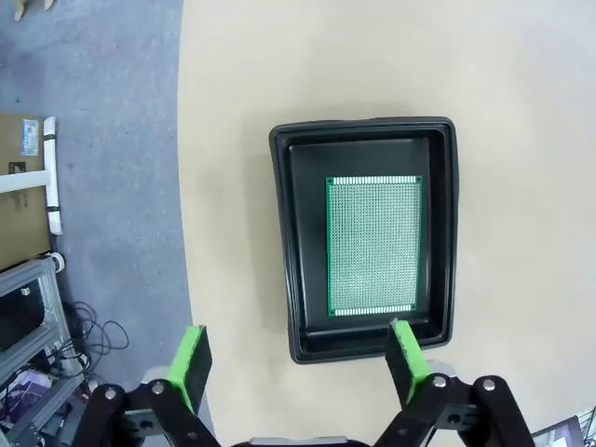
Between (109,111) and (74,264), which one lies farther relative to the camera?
(74,264)

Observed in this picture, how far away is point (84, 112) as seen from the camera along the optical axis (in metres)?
1.057

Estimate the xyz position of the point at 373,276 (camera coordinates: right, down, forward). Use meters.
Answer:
(0.064, 0.041, 0.277)

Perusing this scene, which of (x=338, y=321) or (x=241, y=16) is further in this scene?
(x=338, y=321)

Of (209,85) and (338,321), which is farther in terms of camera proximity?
(338,321)

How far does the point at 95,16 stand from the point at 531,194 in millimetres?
1495

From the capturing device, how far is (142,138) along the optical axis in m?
1.081

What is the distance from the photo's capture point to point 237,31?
0.774 ft

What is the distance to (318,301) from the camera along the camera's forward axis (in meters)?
0.281

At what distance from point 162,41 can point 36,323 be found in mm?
1198

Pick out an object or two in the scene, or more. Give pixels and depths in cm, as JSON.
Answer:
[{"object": "delivered BCB", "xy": [374, 245], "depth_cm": 27.1}, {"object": "tray", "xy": [287, 240], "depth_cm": 24.1}]

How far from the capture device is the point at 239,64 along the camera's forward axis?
0.795 ft

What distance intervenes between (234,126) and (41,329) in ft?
4.416

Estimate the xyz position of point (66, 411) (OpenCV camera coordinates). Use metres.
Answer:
(-1.315, 1.039, 1.365)

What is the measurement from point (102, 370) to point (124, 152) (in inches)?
39.98

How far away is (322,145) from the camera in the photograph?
0.253 metres

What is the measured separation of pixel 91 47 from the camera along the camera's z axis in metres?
1.001

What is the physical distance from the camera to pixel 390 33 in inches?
9.29
